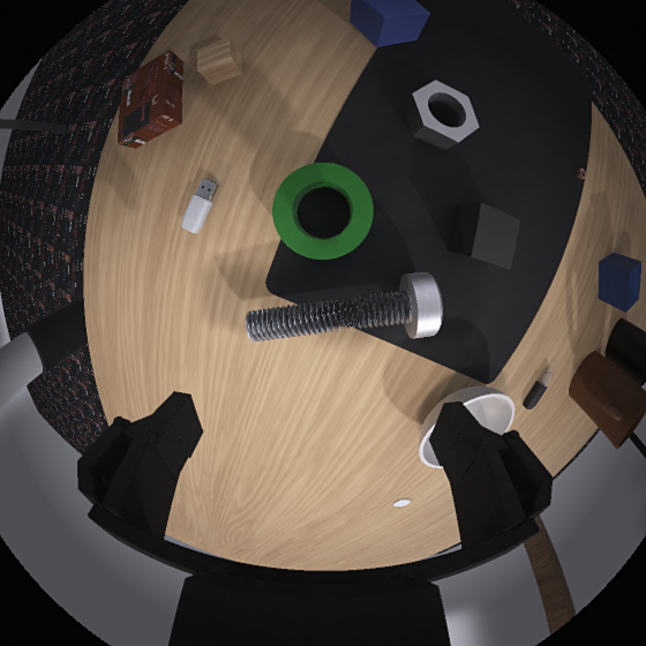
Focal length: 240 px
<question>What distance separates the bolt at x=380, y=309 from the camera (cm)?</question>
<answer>Roughly 12.9 cm from the viewpoint.</answer>
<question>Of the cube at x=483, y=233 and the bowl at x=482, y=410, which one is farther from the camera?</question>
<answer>The more distant is the bowl.</answer>
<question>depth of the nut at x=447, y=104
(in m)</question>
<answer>About 0.091 m from the camera.</answer>
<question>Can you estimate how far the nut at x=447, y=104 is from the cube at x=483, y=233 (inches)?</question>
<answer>About 3.5 in, straight-line.</answer>
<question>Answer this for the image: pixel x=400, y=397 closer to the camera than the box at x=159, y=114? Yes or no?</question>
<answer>No.</answer>
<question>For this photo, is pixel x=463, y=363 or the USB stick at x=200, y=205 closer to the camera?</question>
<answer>I'd say the USB stick at x=200, y=205.</answer>
